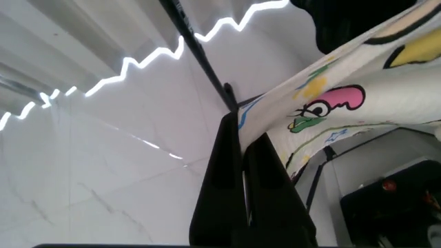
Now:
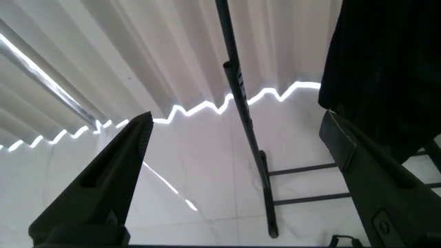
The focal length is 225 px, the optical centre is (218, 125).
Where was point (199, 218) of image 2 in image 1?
[179, 164]
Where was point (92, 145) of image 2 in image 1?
[46, 121]
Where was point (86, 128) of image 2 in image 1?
[32, 104]
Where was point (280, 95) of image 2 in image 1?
[237, 23]
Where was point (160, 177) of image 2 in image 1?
[130, 136]
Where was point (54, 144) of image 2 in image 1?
[1, 130]
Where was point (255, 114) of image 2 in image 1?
[215, 50]
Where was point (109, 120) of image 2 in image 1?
[56, 89]
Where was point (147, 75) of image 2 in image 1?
[79, 26]
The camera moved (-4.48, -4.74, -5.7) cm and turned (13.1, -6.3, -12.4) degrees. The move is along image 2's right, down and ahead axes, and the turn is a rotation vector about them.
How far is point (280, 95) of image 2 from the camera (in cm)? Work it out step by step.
Same point in image 1: (237, 23)
Lens distortion: small
Without the rotation = (237, 23) rotated by (-13.1, 6.3, 12.4) degrees = (275, 87)
Disparity in y = 87 - 95 = -8 px, too small to triangulate
Depth by eye ≈ 132.8 cm
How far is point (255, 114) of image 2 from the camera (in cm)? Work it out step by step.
Same point in image 1: (215, 50)
Lens distortion: small
Without the rotation = (215, 50) rotated by (-13.1, 6.3, 12.4) degrees = (249, 107)
Disparity in y = 107 - 114 = -7 px, too small to triangulate
Depth by eye ≈ 131.0 cm
